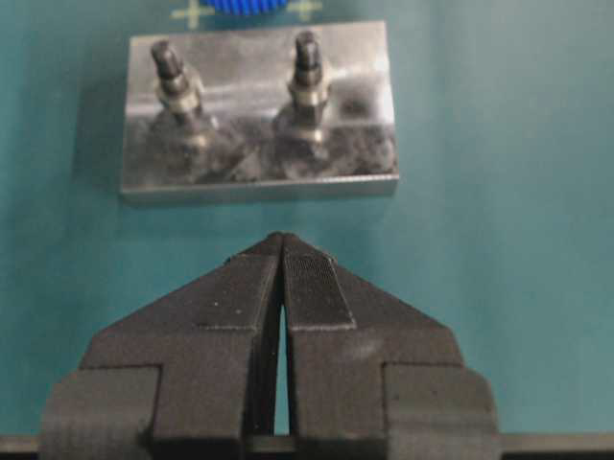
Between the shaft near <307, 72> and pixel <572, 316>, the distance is 17.9 centimetres.
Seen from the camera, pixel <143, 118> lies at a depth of 33.5 centimetres.
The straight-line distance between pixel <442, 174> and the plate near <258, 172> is 10.2 centimetres.
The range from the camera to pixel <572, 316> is 30.5 centimetres.
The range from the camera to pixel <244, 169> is 32.1 centimetres.
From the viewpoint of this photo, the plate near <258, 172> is 32.0 centimetres away.
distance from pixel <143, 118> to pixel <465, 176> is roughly 18.0 centimetres
